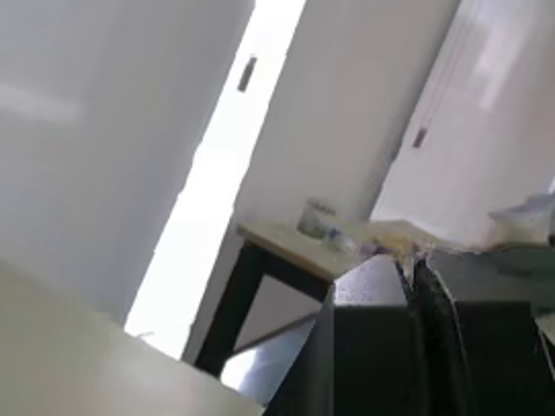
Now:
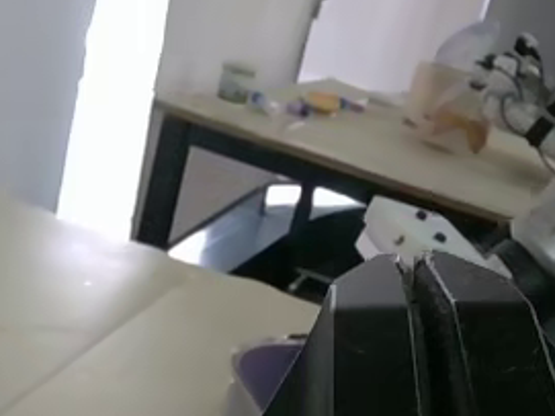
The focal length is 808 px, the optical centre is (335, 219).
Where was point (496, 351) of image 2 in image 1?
on the gripper
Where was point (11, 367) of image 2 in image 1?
out of view
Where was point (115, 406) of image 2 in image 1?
out of view
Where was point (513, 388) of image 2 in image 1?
on the gripper
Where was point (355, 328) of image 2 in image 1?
on the gripper
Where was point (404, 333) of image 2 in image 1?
on the gripper
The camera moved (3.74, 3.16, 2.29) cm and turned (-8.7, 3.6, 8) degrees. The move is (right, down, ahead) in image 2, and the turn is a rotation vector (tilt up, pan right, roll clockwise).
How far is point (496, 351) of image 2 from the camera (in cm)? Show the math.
Match in image 1: it moves with the camera, so can't triangulate
Depth by eye ~ 6.9 cm
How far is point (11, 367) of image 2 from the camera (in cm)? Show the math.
Match in image 1: out of view, so can't triangulate
Depth by eye ~ 50.9 cm
